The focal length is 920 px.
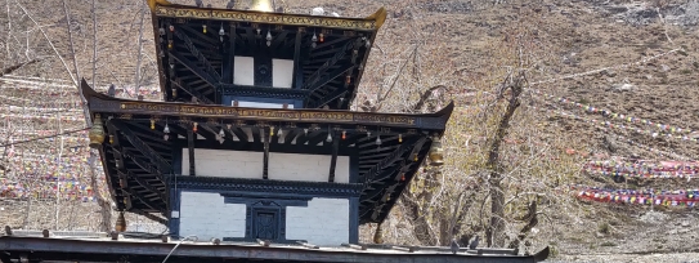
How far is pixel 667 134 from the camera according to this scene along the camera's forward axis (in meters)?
67.1

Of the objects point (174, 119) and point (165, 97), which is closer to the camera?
point (174, 119)

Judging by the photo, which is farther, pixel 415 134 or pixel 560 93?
pixel 560 93

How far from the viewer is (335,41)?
15.7 m

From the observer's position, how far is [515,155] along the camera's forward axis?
1168 inches

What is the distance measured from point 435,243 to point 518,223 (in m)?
5.65

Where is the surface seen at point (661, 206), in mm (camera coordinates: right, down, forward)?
(21563, 5215, 63400)

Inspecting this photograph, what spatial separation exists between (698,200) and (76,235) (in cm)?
5703

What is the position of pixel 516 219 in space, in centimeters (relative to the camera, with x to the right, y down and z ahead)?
(570, 300, 3116)

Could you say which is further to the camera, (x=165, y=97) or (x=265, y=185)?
(x=165, y=97)

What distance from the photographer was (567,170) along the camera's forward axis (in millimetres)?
31382

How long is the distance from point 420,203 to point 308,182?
14.8m

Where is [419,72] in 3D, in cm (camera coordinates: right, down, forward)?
(234, -197, 3091)

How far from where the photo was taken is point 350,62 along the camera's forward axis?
16.3 metres

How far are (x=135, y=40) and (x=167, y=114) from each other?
57070 millimetres

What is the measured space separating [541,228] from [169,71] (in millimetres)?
38610

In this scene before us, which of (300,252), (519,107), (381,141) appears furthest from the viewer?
(519,107)

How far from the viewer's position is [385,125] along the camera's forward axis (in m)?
13.3

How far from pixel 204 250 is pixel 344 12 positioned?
6594 centimetres

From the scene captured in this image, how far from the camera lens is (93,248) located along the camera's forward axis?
11342 mm

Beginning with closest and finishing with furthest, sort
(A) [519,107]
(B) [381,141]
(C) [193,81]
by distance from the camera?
1. (B) [381,141]
2. (C) [193,81]
3. (A) [519,107]

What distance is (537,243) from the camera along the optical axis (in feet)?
148

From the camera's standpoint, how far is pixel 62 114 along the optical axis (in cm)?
3401
